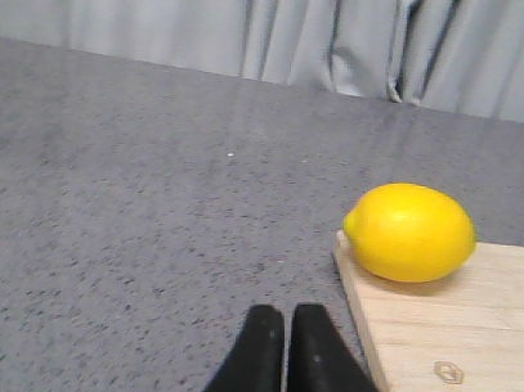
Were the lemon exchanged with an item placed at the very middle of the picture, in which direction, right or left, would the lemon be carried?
left
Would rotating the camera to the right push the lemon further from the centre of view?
no
